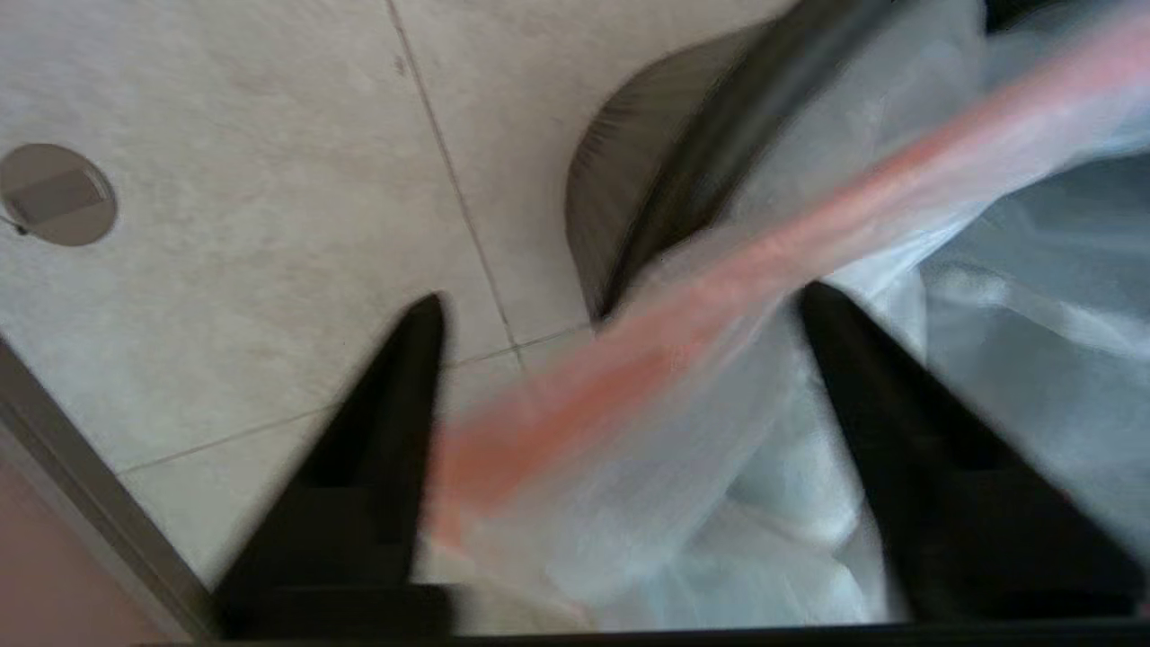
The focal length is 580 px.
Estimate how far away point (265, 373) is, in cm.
40.8
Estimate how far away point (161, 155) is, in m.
0.347
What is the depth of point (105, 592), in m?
0.392
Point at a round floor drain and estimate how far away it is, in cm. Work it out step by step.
Location: (56, 192)
Endpoints: (59, 146), (59, 245)
Apparent size = 245 − 146 = 99 px
True size ≈ 6.0 cm
Depth = focal length × true size ÷ apparent size = 580 × 6.0 ÷ 99 = 35.2 cm
